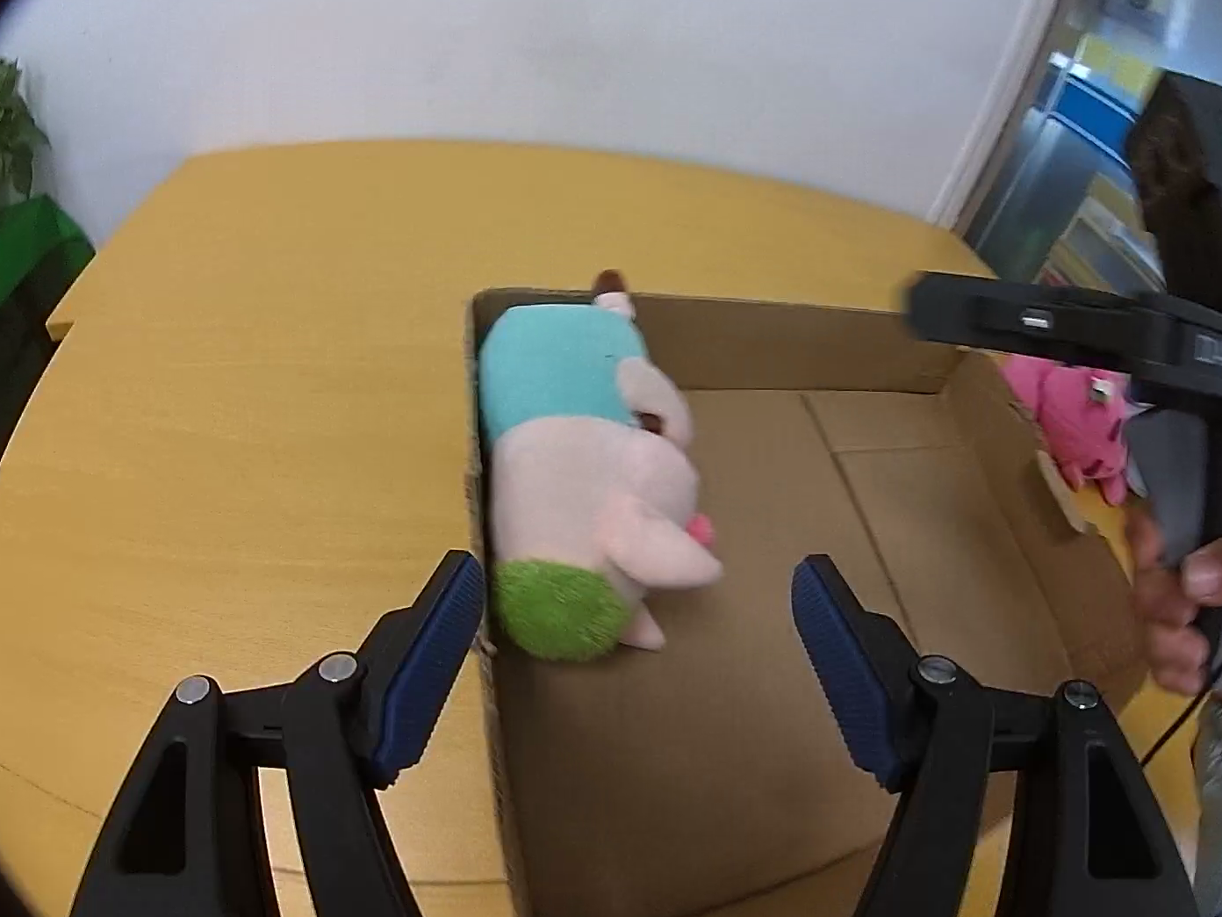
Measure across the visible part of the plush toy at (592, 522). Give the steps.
True size ≈ 17.4 cm
Edge pixels: (548, 303), (618, 646)
Apparent size = √((618 − 548)² + (646 − 303)²) = 350 px
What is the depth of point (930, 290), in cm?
22.7
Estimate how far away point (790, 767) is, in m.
0.22
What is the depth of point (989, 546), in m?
0.36
